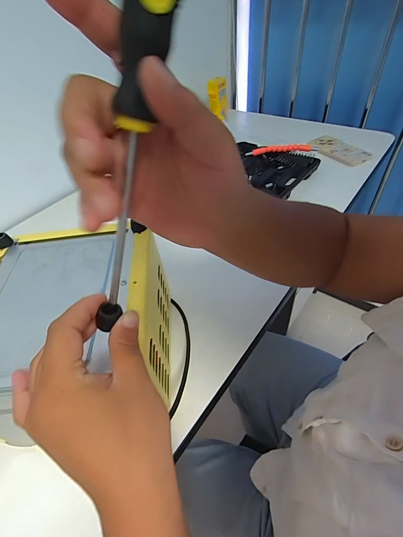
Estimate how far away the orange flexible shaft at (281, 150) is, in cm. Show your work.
Endpoints: (246, 153), (317, 148)
Real size: about 17.6 cm
Size in pixels = sqrt((317 - 246)^2 + (153 - 148)^2) = 71 px
Focal length: about 290 px
Distance = focal length * real size / size in pixels = 290 * 17.6 / 71 = 71.9 cm
